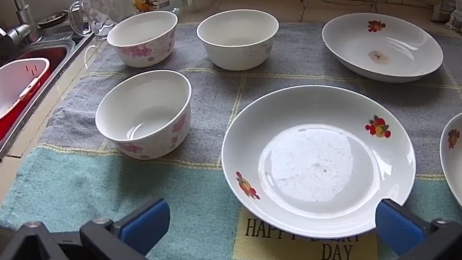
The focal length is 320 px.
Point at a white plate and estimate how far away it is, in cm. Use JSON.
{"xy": [303, 159], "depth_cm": 30.5}
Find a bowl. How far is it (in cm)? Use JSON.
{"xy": [145, 114], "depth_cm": 34.1}
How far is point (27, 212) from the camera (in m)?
0.258
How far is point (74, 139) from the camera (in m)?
0.336
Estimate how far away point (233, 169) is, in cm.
27.5
